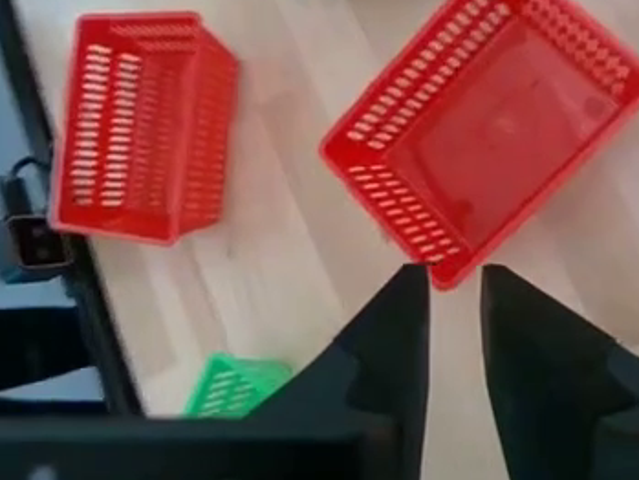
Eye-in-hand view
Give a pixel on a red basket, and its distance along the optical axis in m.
(x=489, y=130), 0.37 meters

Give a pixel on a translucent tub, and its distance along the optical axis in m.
not found

